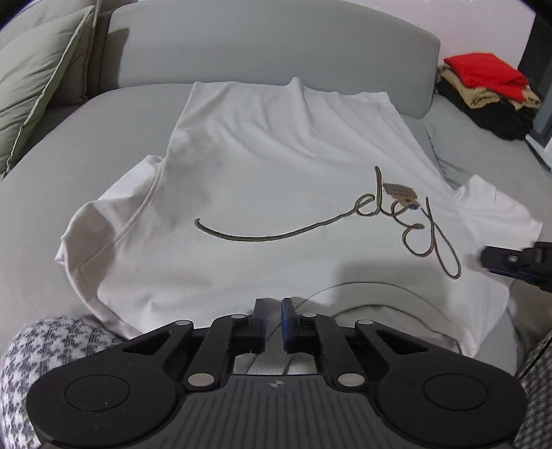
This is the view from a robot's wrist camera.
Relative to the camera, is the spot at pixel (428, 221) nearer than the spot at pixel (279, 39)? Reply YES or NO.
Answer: YES
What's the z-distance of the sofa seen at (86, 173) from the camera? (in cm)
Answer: That's 24.7 centimetres.
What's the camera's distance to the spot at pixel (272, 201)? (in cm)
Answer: 24.2 centimetres or so.
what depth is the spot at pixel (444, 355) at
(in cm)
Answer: That's 6.4 centimetres.
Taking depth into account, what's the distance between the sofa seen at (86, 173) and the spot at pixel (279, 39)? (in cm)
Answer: Straight line: 44.9 centimetres.
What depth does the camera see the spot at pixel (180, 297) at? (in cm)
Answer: 16.1 centimetres from the camera.
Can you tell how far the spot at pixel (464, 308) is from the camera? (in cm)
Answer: Roughly 18.2 centimetres from the viewpoint.
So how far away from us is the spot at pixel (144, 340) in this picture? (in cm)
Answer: About 7.7 centimetres from the camera.
